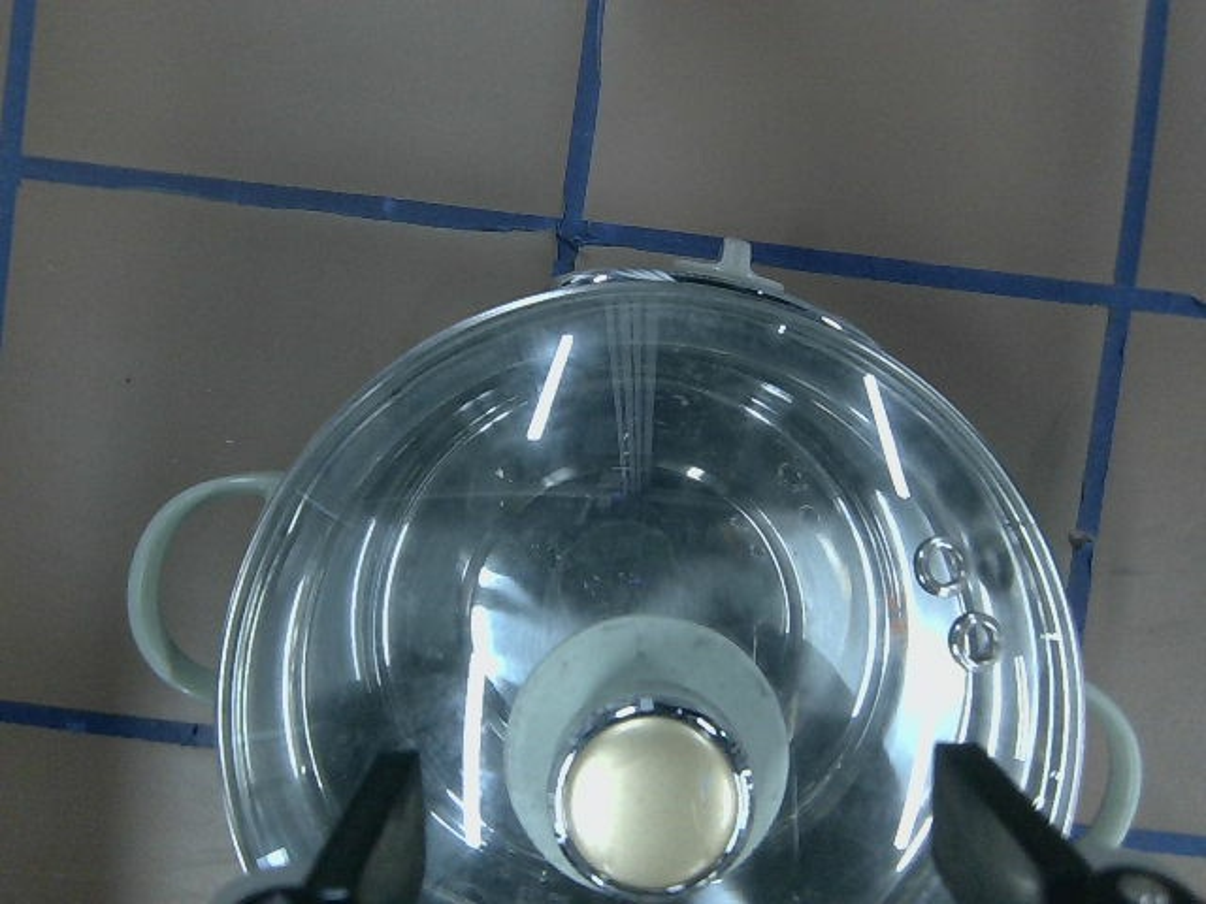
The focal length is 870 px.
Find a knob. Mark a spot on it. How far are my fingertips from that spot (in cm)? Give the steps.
Where the fingertips would meet: at (673, 773), depth ~ 16.0 cm
Knob: at (651, 801), depth ~ 18.7 cm
Ahead = object depth - fingertip depth = 18.7 - 16.0 = 2.7 cm
Right of the fingertips ~ -0.3 cm
Down from the fingertips ~ 1.6 cm
Straight-line distance = sqrt(ahead**2 + right**2 + down**2) = sqrt(2.7**2 + (-0.3)**2 + 1.6**2) = 3.2 cm
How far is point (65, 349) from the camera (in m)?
0.378
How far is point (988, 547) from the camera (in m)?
0.249
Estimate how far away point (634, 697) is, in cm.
19.2
